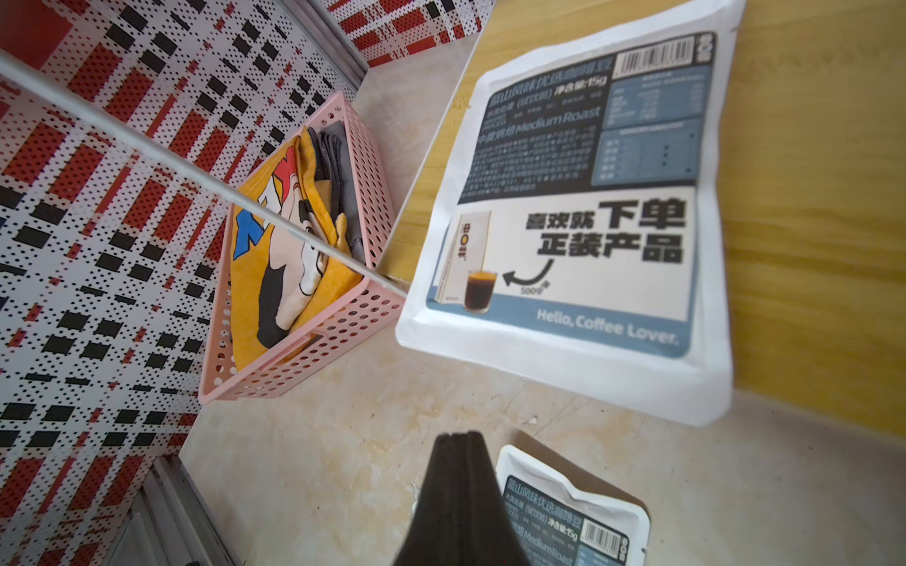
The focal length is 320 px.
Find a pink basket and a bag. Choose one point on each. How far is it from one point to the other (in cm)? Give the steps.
Pink basket: at (363, 311), depth ≈ 32.0 cm
Bag: at (571, 287), depth ≈ 9.2 cm
Gap in the image plane ≈ 12.9 cm
Depth gap = 32.0 - 9.2 = 22.8 cm
Total distance = √(gap in the image plane² + depth gap²) = √(12.9² + 22.8²) = 26.2 cm
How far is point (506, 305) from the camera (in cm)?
10.0
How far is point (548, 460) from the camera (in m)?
0.235
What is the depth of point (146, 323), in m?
0.476
